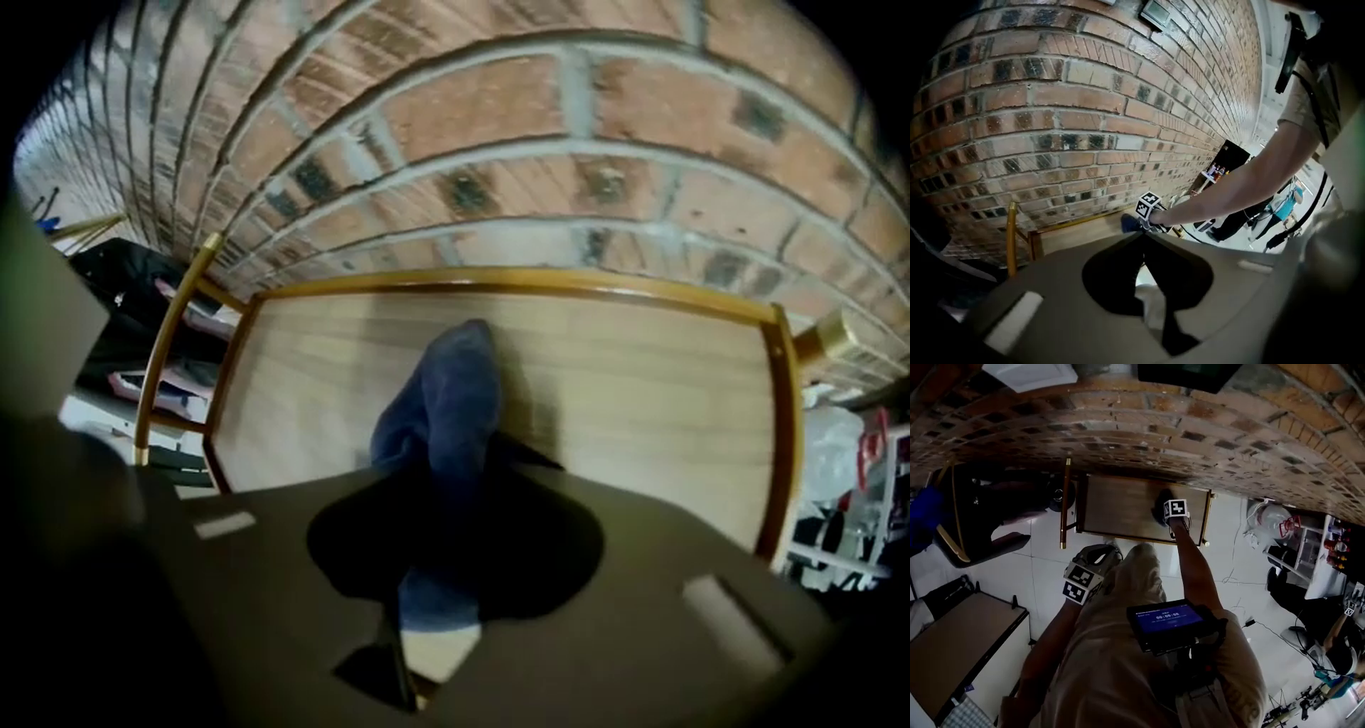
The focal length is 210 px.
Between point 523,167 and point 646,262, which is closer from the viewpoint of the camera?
point 523,167

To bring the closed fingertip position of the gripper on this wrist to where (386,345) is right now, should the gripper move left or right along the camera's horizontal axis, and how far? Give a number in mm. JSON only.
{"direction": "left", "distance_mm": 43}

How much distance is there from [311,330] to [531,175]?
23.8 cm

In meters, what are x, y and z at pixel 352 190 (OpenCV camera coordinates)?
(-0.091, -0.151, 0.154)

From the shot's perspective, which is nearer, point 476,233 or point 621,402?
point 621,402

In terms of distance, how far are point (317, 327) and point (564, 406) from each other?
8.88 inches

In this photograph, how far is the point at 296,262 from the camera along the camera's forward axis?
0.949 feet

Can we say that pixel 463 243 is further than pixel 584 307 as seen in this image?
Yes

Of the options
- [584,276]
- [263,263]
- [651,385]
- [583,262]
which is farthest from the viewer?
[263,263]

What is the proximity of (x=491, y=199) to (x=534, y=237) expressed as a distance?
1.99 inches

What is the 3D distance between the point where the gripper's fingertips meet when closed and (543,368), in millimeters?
73

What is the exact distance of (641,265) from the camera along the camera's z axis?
147mm

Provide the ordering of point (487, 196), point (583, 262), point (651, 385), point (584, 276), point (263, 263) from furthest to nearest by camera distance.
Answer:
1. point (263, 263)
2. point (583, 262)
3. point (487, 196)
4. point (584, 276)
5. point (651, 385)

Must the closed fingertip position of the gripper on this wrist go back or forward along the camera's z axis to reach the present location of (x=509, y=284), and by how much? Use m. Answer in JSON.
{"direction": "forward", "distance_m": 0.024}

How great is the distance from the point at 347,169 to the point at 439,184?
8.1 centimetres

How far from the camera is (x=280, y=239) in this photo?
0.24m

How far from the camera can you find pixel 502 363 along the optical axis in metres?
0.12

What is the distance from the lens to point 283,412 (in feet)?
0.59

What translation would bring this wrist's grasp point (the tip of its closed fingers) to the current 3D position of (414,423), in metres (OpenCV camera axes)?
(-0.014, -0.019, 0.000)

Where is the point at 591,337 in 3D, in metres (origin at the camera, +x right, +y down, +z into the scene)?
(0.076, -0.011, 0.107)

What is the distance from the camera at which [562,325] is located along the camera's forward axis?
0.12 meters

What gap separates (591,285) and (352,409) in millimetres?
180

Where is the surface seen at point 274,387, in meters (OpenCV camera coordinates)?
(-0.200, 0.033, 0.198)

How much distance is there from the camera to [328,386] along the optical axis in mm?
166

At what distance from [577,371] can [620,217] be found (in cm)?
12.6

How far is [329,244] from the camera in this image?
0.24 m

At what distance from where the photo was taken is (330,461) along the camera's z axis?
0.14 metres
